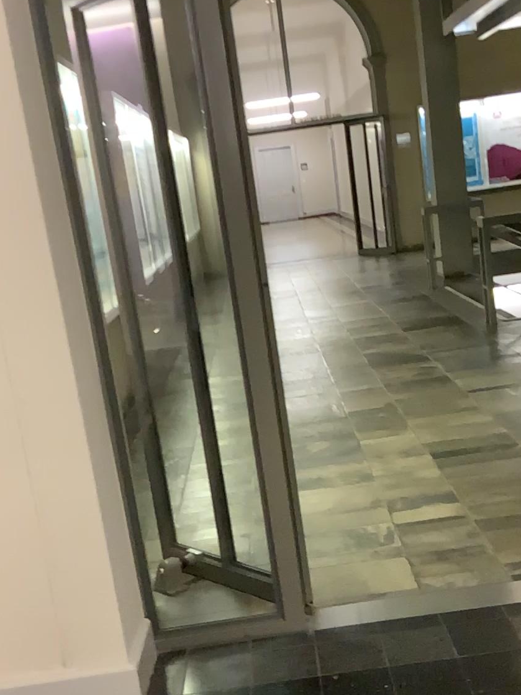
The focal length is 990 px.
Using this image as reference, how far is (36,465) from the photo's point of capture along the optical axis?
2.71 m

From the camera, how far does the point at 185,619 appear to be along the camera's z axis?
3278 millimetres

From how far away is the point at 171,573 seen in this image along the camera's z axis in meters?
3.63

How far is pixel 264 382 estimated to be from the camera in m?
3.04

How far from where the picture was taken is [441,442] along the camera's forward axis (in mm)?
4890

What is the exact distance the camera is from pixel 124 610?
2.78 metres

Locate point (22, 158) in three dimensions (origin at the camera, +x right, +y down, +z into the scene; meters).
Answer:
(-0.60, -0.48, 2.56)

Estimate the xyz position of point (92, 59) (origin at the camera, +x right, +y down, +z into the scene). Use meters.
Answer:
(-0.57, -0.98, 3.47)

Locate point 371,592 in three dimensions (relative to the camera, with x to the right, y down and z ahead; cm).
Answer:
(38, 83, 331)

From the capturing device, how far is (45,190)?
2600mm

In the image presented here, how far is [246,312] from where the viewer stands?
2931 mm

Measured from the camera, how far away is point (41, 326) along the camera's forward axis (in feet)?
8.59

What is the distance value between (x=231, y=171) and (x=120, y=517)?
1.04 m
